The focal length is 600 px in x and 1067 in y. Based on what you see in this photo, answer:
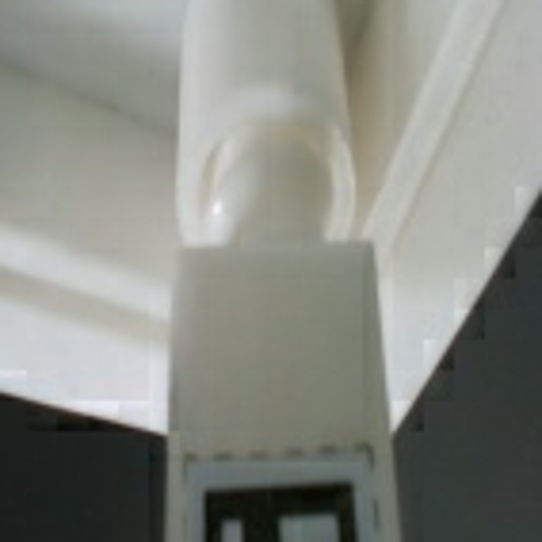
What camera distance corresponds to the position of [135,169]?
0.428 ft

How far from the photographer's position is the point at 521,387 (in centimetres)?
19.5

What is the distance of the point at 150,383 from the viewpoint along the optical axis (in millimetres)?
136

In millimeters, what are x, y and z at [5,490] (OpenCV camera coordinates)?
(-94, 44, 211)

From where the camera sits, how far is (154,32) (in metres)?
0.127

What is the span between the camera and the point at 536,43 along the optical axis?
0.100 metres

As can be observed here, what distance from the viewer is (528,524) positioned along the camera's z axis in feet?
0.780

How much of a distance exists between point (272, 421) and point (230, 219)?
2.7 cm

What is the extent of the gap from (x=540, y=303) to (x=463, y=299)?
0.061m

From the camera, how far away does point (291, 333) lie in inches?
3.48

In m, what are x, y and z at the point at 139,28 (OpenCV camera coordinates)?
(-0.027, -0.028, 0.126)

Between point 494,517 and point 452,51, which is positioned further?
point 494,517

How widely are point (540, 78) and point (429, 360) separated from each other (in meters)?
0.047

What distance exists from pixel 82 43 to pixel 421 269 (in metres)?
0.075

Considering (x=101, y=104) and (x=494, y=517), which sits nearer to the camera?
(x=101, y=104)

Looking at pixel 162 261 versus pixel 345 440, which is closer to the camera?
pixel 345 440

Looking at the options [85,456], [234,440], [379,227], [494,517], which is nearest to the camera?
[234,440]

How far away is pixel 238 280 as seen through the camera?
0.298 ft

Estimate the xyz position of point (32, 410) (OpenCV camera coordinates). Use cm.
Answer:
(-7.6, 2.5, 18.9)

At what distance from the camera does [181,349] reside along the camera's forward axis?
8.7cm

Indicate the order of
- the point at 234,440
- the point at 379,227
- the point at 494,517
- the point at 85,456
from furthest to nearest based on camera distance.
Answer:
1. the point at 494,517
2. the point at 85,456
3. the point at 379,227
4. the point at 234,440
